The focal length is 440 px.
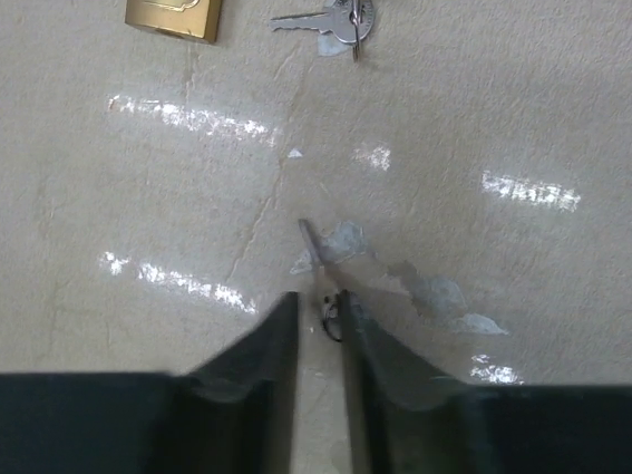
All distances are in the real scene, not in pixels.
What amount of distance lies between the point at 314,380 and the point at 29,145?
14.6 cm

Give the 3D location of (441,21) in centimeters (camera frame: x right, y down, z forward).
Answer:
(3.9, -6.6, 13.4)

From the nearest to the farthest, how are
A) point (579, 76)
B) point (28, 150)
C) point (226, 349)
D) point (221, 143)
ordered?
point (226, 349) < point (579, 76) < point (221, 143) < point (28, 150)

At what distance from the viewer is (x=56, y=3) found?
0.164 metres

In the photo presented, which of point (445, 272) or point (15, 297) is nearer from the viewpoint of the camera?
point (445, 272)

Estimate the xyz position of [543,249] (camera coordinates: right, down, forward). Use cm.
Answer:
(7.2, 0.4, 13.7)

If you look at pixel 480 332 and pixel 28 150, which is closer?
pixel 480 332

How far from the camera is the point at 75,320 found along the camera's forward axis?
0.185 metres

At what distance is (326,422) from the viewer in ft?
0.539

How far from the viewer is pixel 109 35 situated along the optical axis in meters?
0.161

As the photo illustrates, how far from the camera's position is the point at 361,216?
0.489 feet

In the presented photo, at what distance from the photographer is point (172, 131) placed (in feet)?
0.528

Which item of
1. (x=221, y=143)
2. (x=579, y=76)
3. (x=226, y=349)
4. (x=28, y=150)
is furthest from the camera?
(x=28, y=150)

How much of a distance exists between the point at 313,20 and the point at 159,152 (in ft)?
0.235

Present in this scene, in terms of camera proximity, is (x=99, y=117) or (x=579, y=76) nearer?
(x=579, y=76)

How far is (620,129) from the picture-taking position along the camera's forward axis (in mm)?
127

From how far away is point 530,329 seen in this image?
0.464 ft

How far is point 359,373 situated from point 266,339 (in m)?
0.027

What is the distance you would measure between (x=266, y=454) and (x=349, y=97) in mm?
114

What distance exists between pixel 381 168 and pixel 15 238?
0.156 meters

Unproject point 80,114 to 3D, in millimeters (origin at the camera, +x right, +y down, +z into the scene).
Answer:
(-90, -47, 169)

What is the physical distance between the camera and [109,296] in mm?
179
